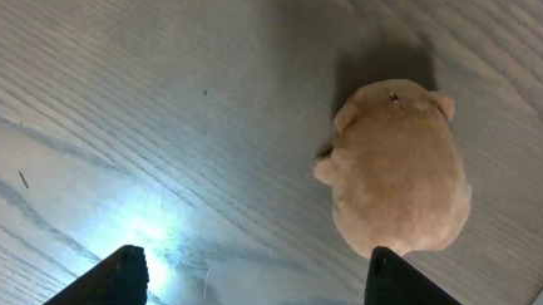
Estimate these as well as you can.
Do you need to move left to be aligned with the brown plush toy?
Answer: no
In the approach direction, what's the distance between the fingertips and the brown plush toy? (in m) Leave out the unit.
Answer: 0.116
